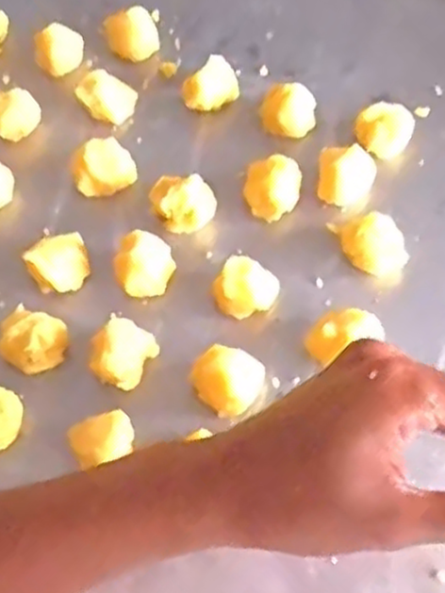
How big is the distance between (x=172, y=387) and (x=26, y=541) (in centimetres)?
13.7

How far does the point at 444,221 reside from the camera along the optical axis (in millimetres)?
440

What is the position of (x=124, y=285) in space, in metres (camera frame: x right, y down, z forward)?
(-0.053, -0.006, 0.405)

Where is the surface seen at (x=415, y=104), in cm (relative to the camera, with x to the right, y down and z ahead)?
(12.2, -12.2, 48.6)

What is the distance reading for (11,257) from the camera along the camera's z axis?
430 millimetres

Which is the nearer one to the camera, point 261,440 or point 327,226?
point 261,440

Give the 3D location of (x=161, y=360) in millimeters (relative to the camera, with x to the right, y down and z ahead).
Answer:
(-33, 35, 401)

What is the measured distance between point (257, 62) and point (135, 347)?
234 mm

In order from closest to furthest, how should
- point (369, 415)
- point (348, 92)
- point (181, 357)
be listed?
point (369, 415) → point (181, 357) → point (348, 92)

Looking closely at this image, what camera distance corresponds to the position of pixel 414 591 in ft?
1.091

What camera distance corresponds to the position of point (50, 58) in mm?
496

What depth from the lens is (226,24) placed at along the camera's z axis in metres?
0.520

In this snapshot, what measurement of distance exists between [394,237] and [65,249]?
0.598ft

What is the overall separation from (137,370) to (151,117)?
18.2 centimetres

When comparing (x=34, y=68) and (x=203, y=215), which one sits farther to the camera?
(x=34, y=68)

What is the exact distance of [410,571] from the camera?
337 millimetres

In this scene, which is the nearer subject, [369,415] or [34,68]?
[369,415]

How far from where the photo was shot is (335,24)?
1.697ft

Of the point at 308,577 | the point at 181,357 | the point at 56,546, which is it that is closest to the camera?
the point at 56,546

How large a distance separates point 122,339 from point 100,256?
85mm

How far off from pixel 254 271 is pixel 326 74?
0.176 meters

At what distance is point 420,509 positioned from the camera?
255mm

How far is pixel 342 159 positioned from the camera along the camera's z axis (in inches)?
17.26
